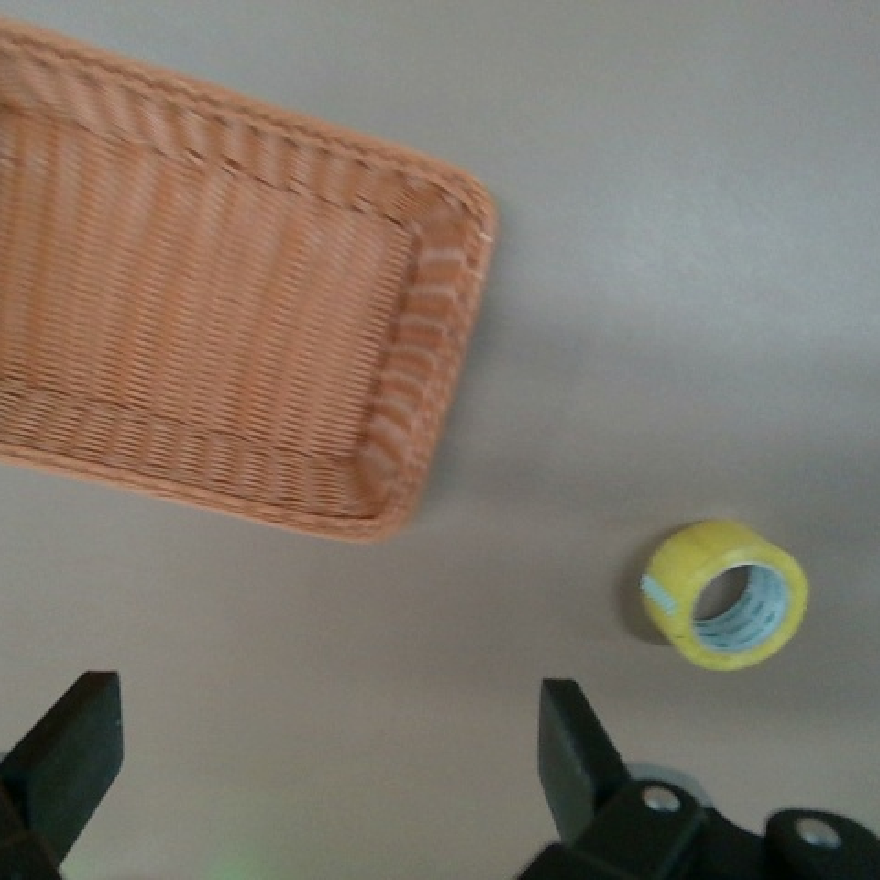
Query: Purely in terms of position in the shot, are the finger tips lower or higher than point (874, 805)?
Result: higher
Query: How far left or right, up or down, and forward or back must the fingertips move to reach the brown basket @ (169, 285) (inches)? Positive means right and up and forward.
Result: -5.0, 5.6, 12.7
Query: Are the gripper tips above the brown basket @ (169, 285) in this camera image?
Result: no
